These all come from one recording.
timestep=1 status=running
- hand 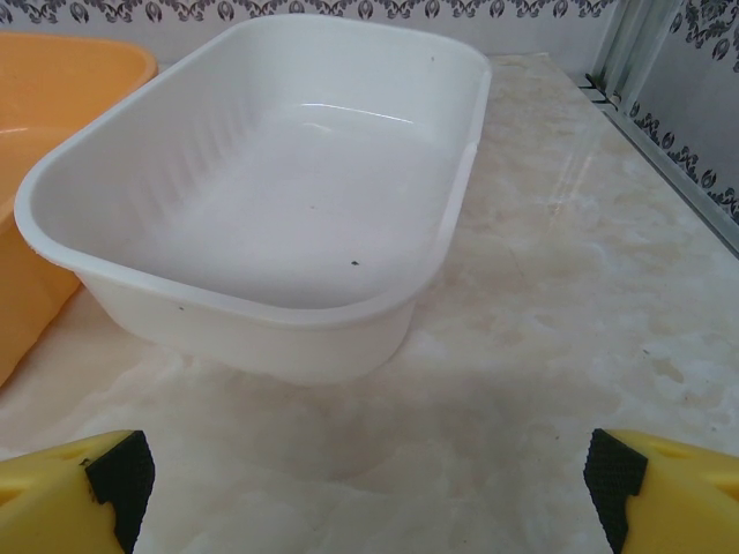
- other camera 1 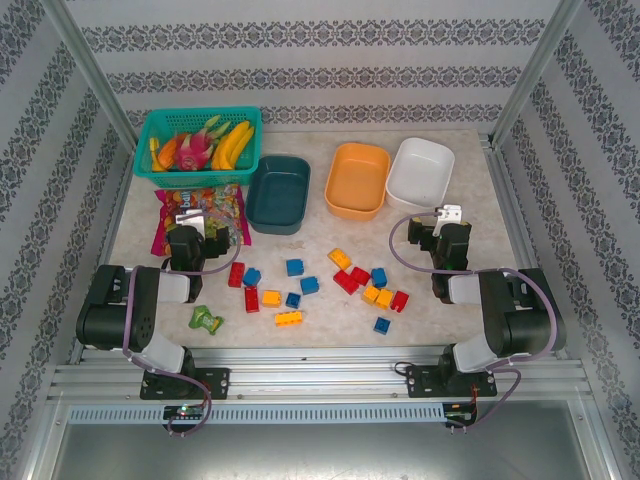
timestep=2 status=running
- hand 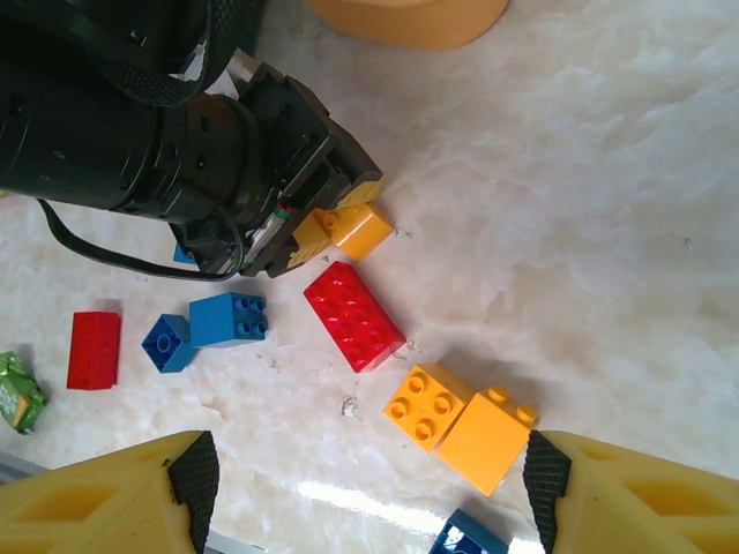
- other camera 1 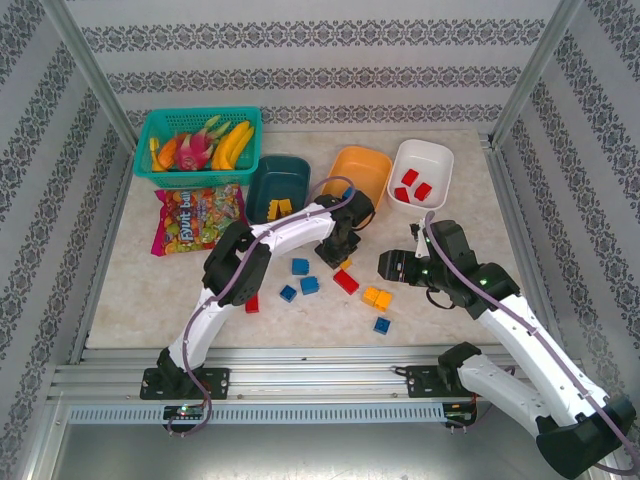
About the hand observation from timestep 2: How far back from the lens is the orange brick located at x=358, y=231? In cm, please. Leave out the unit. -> 27.7
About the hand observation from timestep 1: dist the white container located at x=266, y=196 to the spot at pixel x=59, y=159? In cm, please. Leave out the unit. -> 11.1
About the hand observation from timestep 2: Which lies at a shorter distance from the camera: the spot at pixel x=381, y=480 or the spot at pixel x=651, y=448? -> spot at pixel x=651, y=448
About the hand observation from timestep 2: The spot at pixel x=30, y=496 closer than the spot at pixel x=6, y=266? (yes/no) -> yes
